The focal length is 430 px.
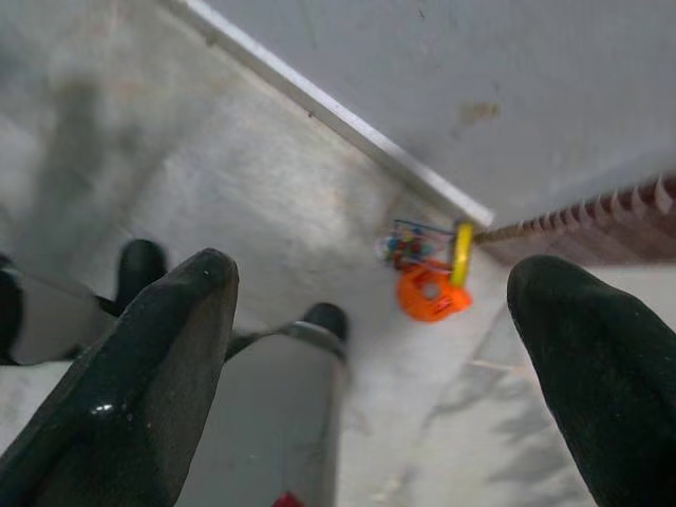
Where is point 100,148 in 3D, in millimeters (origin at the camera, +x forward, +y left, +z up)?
(671, 375, 156)

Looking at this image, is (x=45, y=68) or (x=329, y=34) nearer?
(x=329, y=34)

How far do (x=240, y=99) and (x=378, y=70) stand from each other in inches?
13.45

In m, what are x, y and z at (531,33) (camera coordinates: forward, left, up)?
(0.217, -0.096, 0.108)

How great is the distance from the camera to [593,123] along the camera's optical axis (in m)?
0.24

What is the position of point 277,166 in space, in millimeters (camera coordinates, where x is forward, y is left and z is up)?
(654, 96, 124)

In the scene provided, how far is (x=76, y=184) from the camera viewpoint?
670 millimetres

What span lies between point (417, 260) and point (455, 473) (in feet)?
1.05

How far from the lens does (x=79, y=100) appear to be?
67.6 centimetres

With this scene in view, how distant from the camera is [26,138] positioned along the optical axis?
2.228 ft

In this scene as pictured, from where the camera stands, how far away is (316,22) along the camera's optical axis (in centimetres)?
38.5

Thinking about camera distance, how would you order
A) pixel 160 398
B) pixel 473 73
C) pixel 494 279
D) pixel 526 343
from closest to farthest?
pixel 160 398 < pixel 526 343 < pixel 473 73 < pixel 494 279

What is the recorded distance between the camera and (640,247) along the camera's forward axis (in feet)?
0.92

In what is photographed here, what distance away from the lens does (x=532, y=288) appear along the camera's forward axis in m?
0.09

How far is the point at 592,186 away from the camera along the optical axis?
29.9 cm

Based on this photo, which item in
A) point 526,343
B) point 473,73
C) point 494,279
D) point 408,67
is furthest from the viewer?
point 494,279

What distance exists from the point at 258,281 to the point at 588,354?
0.60m

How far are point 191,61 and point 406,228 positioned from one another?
420 mm

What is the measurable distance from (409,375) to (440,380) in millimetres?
47

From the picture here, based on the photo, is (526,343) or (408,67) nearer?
(526,343)

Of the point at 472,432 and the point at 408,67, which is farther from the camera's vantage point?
the point at 472,432

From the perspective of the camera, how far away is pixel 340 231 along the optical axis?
2.115ft

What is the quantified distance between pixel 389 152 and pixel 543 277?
0.49 m
